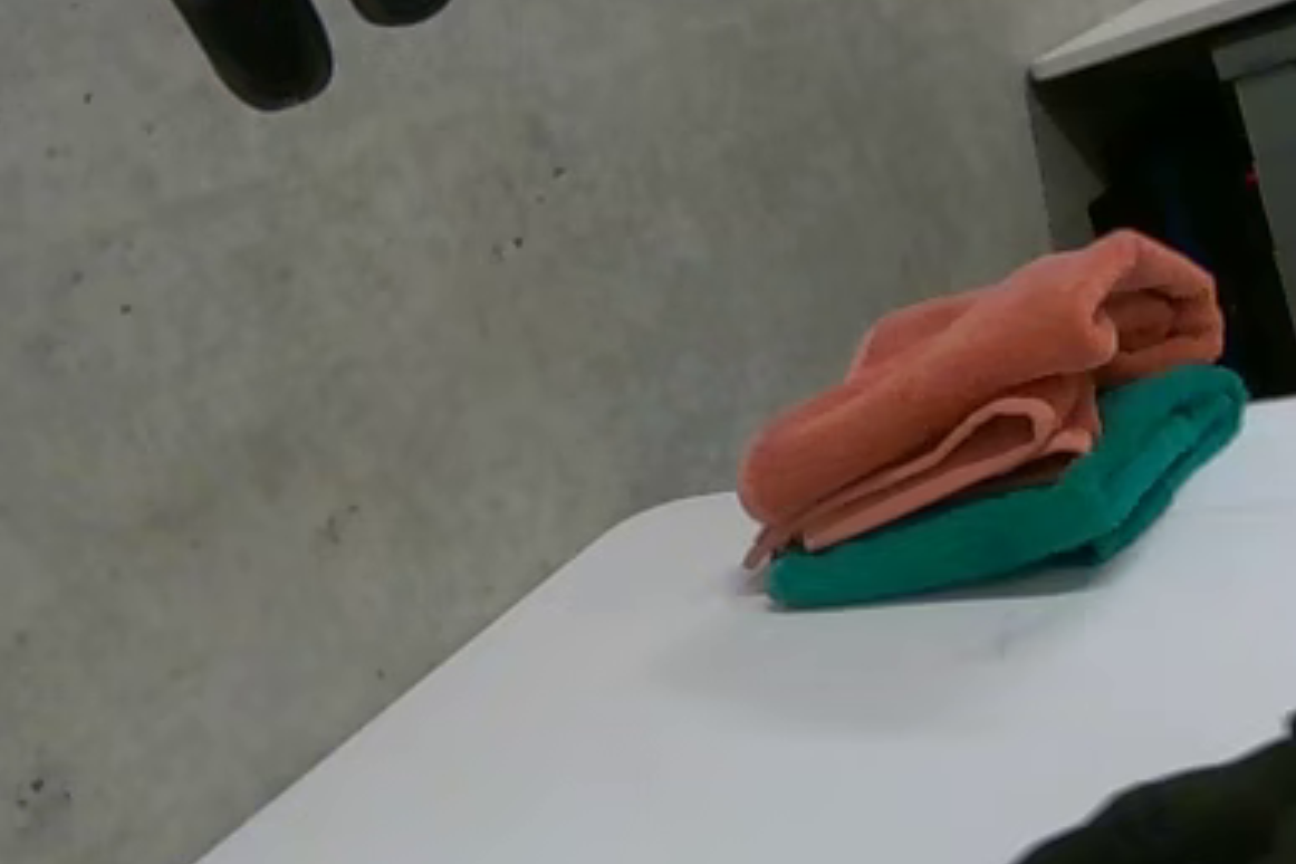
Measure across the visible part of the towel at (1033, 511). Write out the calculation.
Real size ≈ 22.2 cm
Opposite edges: (848, 604), (1240, 408)
Size in pixels = sqrt((1240 - 848)^2 + (604 - 408)^2) = 438 px
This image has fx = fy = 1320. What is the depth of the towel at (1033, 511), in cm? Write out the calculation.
Depth = focal length * real size / size in pixels = 1320 * 22.2 / 438 = 66.9 cm
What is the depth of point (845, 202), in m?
1.275
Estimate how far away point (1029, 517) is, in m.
0.574
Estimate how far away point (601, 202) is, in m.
0.982
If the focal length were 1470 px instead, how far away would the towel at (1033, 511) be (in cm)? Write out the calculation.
Depth = focal length * real size / size in pixels = 1470 * 22.2 / 438 = 74.5 cm
